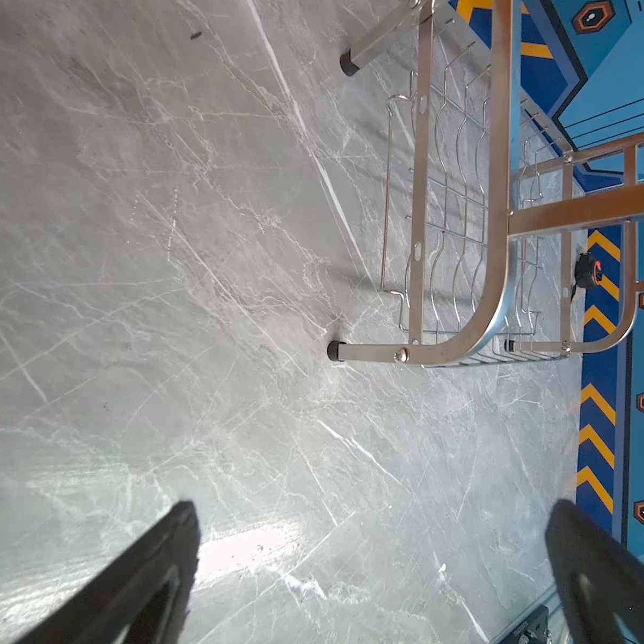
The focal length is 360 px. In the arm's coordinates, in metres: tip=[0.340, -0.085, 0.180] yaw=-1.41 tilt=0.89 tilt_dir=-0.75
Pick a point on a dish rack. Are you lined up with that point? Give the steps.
Dish rack: pixel (459, 271)
Where the gripper would land if lowered straight down: (173, 415)
Error right in the image ≈ 0.305 m
Error up in the image ≈ 0.111 m
Image right, in the arm's axes = (cos(yaw), sin(yaw)) = (cos(-1.41), sin(-1.41)) = (0.160, -0.987)
Image up, in the arm's axes = (-sin(yaw), cos(yaw)) = (0.987, 0.160)
Move = error right × image right + error up × image up = 0.305 × (0.160, -0.987) + 0.111 × (0.987, 0.160) = (0.158, -0.283) m
New position = tip + move = (0.340, -0.085) + (0.158, -0.283) = (0.498, -0.368) m
Distance to move = √(0.158² + (-0.283)²) = 0.324 m
Lined up (within 0.02 m)? 0.324 ≥ 0.02, so no
